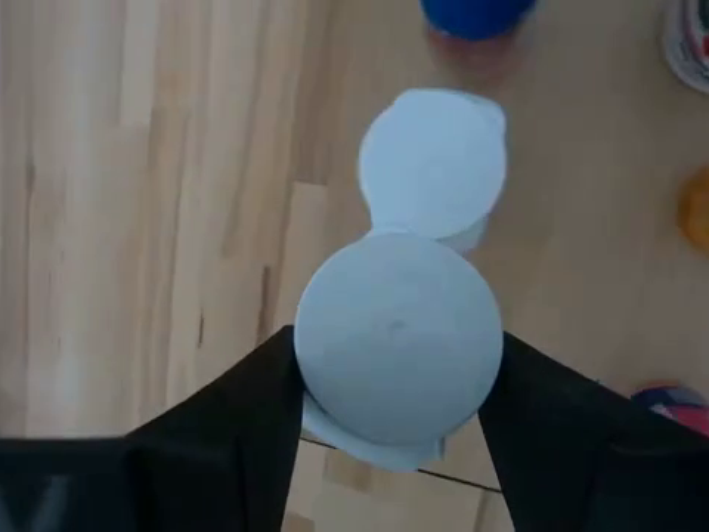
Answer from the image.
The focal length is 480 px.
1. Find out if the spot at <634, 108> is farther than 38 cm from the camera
No
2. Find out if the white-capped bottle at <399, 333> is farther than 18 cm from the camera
No
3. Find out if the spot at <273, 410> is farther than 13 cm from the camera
No
